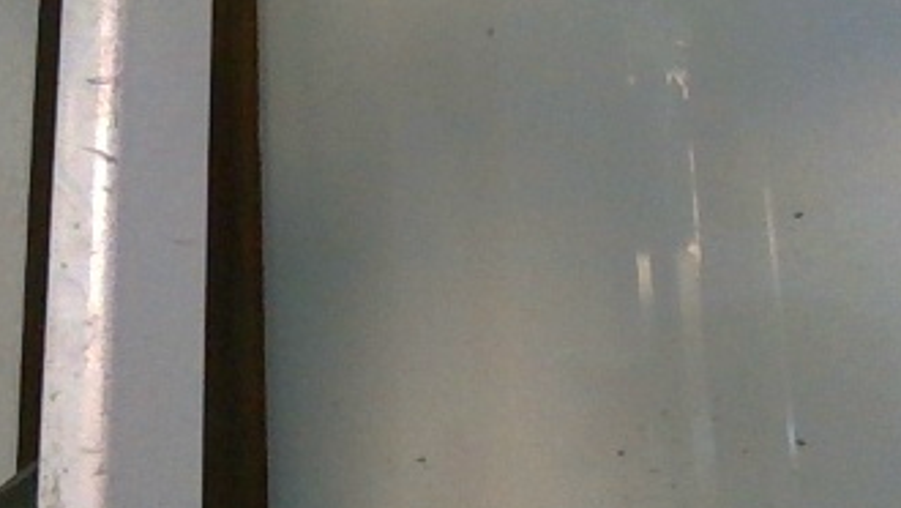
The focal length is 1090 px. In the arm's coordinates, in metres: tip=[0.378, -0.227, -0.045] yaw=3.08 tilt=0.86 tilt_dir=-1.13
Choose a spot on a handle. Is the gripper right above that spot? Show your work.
Handle: at (129, 241)
Spot straight below the gripper: (814, 485)
Gap right in the picture ~ -0.021 m
Gap up in the picture ~ 0.018 m
Picture right, in the arm's axes = (cos(yaw), sin(yaw)) = (cos(3.08), sin(3.08)) = (-0.998, 0.062)
Picture up, in the arm's axes = (-sin(yaw), cos(yaw)) = (-0.062, -0.998)
Move = gap right * picture right + gap up * picture up = -0.021 * (-0.998, 0.062) + 0.018 * (-0.062, -0.998) = (0.020, -0.019) m
New position = tip + move = (0.378, -0.227) + (0.020, -0.019) = (0.398, -0.246) m
Length of the move = sqrt(0.020**2 + (-0.019)**2) = 0.028 m
Lined up (within 0.02 m)? 0.028 >= 0.02, so no
